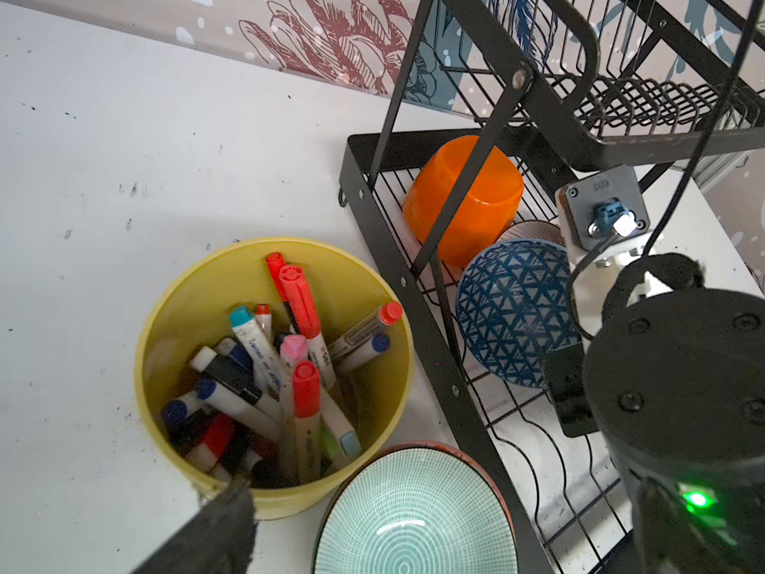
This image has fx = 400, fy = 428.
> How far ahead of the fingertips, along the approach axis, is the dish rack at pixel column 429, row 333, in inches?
8.3in
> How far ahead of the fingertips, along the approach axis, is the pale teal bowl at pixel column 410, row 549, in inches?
3.6in
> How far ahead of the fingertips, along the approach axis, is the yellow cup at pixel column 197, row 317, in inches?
4.4in
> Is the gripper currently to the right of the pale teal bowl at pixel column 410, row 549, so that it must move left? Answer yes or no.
yes
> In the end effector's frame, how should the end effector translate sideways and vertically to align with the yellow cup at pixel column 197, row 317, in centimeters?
left by 12.4cm, down by 2.4cm
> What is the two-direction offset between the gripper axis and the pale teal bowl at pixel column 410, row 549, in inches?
left by 0.7in, down by 6.9in
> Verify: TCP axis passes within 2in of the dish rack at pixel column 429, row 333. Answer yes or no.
no
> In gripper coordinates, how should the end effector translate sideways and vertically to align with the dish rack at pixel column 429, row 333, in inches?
left by 0.3in, down by 4.1in
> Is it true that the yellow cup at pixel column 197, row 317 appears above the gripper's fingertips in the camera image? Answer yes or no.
yes
